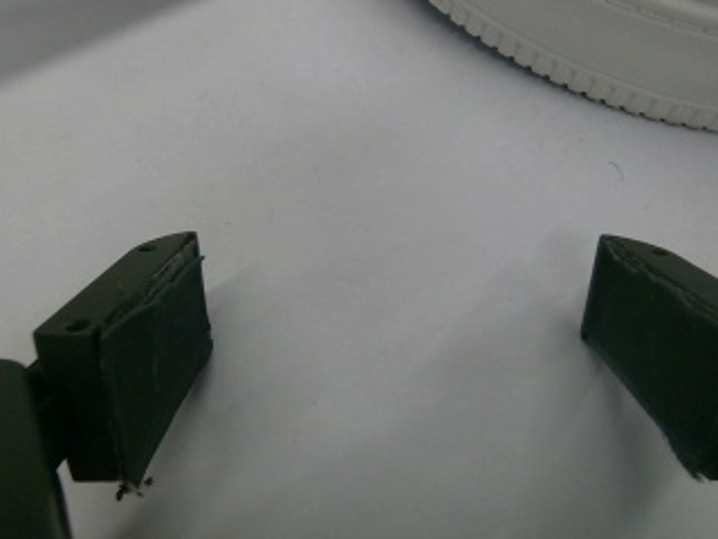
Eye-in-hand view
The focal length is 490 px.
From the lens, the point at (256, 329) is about 10.5 cm away.
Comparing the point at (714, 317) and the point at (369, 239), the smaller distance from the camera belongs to the point at (714, 317).
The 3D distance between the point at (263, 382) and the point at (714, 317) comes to 7.8 cm.
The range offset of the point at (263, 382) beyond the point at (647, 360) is 2.5 cm.
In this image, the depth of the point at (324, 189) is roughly 12.0 cm.
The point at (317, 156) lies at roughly 12.5 cm from the camera.
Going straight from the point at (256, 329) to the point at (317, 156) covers 4.8 cm.
